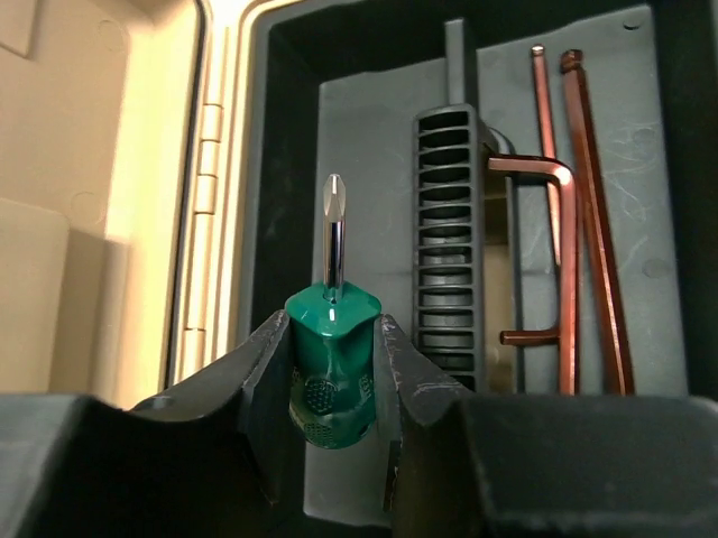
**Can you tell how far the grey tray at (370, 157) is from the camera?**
It's about 0.250 meters away.

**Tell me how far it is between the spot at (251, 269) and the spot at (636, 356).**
Best guess: 0.174 meters.

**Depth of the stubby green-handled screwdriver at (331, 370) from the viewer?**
Approximately 0.125 meters.

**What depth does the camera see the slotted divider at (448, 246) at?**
Roughly 0.170 meters.

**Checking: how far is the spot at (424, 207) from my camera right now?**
It's about 0.178 meters away.

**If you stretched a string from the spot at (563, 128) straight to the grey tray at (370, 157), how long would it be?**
roughly 0.099 meters

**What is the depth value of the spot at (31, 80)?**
0.185 meters from the camera.

